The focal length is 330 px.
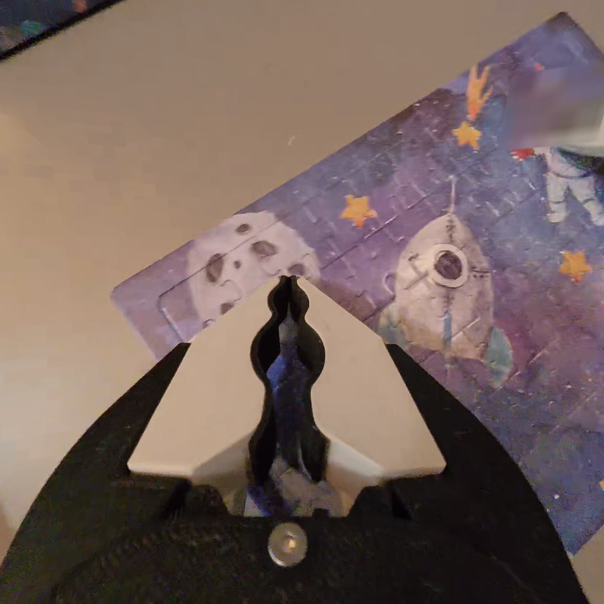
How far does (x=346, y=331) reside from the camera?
0.341 ft

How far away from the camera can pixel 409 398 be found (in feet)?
0.26

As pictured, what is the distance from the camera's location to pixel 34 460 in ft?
0.41

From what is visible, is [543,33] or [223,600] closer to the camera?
[223,600]

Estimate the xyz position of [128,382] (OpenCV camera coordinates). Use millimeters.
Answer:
(-73, 35, 136)

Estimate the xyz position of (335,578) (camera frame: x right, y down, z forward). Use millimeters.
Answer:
(5, 39, 44)

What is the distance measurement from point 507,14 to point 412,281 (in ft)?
0.57

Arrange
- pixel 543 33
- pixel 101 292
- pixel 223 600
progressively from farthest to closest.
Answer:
pixel 543 33 → pixel 101 292 → pixel 223 600

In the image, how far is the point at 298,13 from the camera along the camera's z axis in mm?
187

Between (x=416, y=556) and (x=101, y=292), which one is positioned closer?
(x=416, y=556)

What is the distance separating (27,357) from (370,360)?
0.14 meters

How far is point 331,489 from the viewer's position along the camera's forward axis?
137mm

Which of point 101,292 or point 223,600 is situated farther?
point 101,292

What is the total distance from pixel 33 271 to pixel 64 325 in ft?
0.09

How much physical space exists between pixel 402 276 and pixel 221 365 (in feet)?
0.35

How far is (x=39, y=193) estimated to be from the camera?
0.488ft

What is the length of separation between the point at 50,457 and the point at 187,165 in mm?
139

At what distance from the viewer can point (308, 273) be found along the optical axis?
0.515ft

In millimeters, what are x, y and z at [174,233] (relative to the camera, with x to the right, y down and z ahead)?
(-59, -30, 153)

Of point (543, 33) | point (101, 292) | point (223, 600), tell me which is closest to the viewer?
point (223, 600)

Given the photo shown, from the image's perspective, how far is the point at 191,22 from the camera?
6.99 inches

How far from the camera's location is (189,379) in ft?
0.27

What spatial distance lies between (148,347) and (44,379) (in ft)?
0.14
